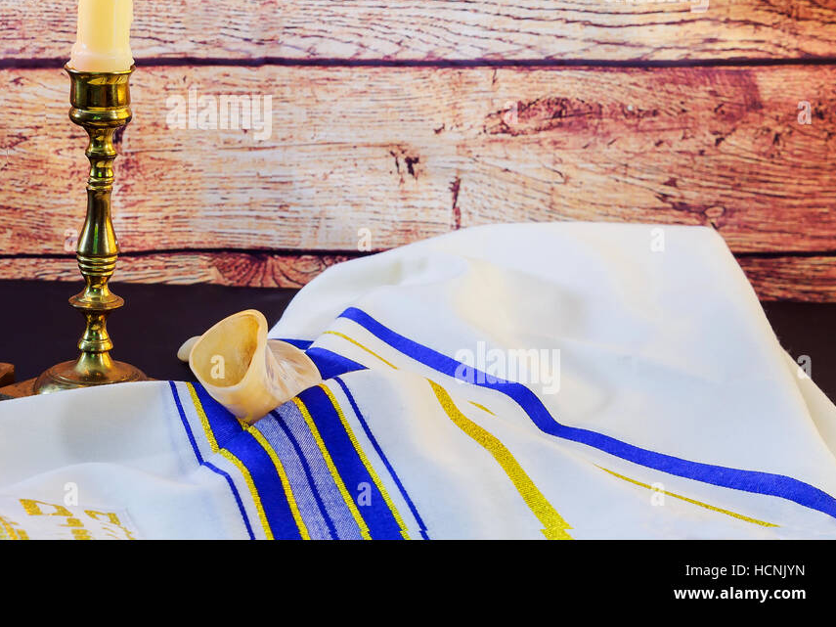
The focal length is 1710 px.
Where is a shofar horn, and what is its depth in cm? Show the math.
Pixel: (248, 367)
Opposite edges: (185, 342), (315, 385)
Size in pixels = √((315 - 185)² + (385 - 342)²) = 137 px
Physical size ≈ 5.5 cm
Depth = focal length · physical size / size in pixels = 1710 · 5.5 / 137 = 68.6 cm
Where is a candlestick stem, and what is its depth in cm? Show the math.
Pixel: (97, 232)
Opposite edges: (90, 384), (103, 73)
Size in pixels = √((103 - 90)² + (384 - 73)²) = 311 px
Physical size ≈ 13.1 cm
Depth = focal length · physical size / size in pixels = 1710 · 13.1 / 311 = 72.0 cm
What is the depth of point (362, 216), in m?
0.937
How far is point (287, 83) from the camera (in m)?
0.928
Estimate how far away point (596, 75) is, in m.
0.920
